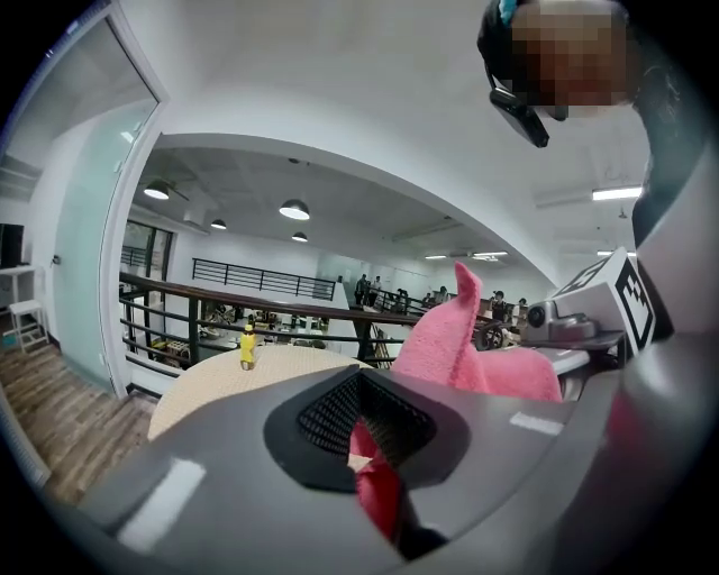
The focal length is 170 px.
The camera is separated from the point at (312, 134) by 1.14 m.
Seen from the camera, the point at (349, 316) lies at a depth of 1.37 m.
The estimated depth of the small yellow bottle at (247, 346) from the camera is 0.69 m.
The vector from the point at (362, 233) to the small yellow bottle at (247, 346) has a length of 7.31 m.
